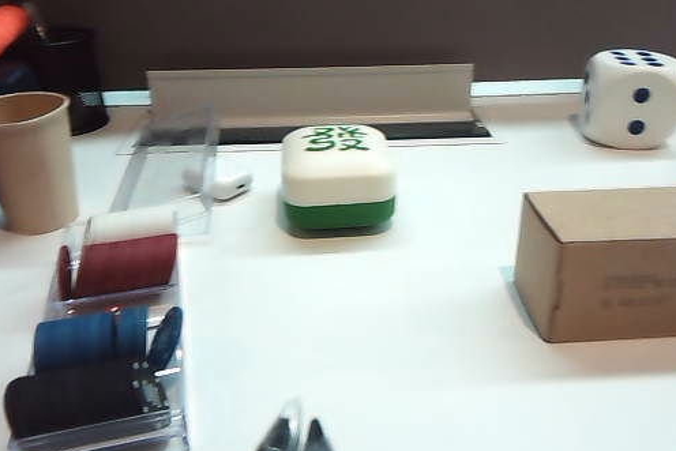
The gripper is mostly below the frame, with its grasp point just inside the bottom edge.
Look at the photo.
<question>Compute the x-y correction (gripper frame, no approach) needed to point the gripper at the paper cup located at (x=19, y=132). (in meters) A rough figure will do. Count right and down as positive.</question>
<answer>[-0.23, +0.09]</answer>
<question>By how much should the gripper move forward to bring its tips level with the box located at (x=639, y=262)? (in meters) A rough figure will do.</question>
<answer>0.22</answer>
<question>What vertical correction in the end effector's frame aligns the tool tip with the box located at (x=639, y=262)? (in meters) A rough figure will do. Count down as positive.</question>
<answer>+0.12</answer>
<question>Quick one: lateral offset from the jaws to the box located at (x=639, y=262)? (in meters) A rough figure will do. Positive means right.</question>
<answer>+0.16</answer>
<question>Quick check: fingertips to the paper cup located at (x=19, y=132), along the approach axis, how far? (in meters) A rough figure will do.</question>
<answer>0.33</answer>
